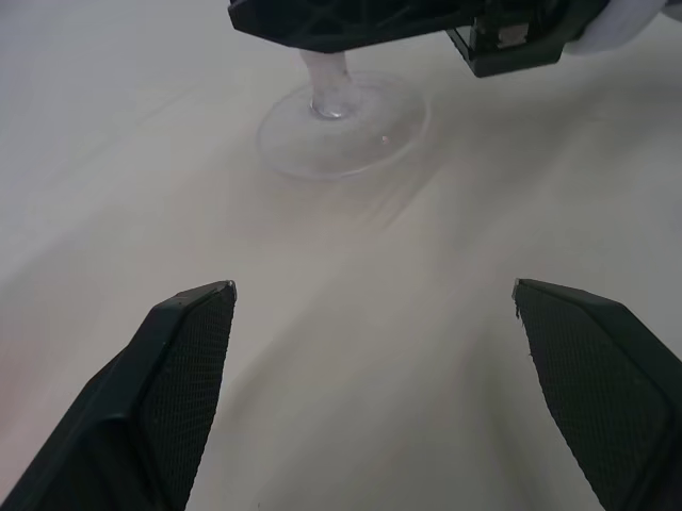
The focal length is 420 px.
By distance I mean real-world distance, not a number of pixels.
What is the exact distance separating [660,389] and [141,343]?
78 mm

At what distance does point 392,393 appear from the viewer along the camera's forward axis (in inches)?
5.51

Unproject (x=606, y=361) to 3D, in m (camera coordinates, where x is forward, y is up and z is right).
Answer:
(0.068, -0.017, 0.044)

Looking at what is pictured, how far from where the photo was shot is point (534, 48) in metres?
0.121

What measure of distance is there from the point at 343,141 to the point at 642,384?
0.185m

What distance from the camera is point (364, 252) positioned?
0.589 feet

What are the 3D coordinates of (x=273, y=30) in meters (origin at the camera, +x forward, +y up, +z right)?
(0.109, 0.060, -0.018)

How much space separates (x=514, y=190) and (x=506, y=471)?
12.0 centimetres

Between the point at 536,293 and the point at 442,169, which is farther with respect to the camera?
the point at 442,169

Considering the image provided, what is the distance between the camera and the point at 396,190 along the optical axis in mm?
197

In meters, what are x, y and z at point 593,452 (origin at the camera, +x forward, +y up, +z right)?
(0.072, -0.034, 0.044)

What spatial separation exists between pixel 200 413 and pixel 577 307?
0.072 m

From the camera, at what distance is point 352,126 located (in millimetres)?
227

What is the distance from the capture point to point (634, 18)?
0.115 m

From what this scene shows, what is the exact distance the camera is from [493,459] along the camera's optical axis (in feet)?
0.365

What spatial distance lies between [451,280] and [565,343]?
3.26 inches

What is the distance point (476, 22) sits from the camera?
115mm

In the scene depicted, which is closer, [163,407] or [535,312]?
[163,407]

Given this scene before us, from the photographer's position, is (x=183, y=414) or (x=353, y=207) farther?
(x=353, y=207)

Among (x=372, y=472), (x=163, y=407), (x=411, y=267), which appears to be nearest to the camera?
(x=163, y=407)

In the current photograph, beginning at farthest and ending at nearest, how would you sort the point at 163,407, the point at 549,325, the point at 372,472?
1. the point at 372,472
2. the point at 549,325
3. the point at 163,407

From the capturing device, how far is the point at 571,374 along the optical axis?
79 millimetres

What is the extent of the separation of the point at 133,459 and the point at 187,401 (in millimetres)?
13
